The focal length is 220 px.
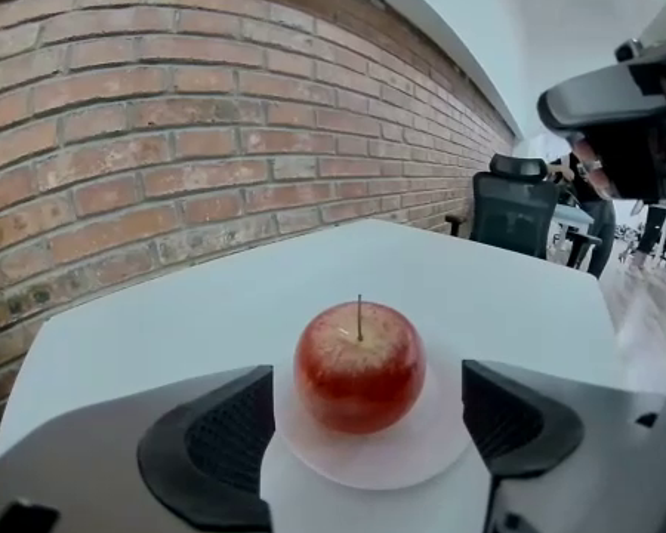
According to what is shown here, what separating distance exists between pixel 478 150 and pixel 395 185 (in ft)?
3.190

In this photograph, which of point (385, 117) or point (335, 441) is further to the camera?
point (385, 117)

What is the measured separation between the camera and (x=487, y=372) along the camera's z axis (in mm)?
61

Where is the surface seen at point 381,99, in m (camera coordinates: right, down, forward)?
(0.120, -0.479, 0.542)

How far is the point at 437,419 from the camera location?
12.2 centimetres

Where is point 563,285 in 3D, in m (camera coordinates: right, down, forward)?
(0.356, 0.031, 0.237)

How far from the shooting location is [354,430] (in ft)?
0.324

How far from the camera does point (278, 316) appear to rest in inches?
9.92

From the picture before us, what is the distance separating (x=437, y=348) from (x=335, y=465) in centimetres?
12.9

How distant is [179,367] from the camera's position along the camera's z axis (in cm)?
18.1

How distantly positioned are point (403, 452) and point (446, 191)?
3.599 feet

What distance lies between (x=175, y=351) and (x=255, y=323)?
0.284 feet

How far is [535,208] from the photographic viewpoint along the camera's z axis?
87.7 centimetres

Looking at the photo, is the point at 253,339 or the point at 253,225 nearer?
the point at 253,339

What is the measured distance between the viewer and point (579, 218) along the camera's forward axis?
0.880 m

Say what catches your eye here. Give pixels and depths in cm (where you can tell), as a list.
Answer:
- office chair [512, 208]: 95.7 cm
- brick wall [125, 141]

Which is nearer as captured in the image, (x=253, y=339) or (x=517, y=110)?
(x=253, y=339)

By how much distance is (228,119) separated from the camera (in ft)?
1.143
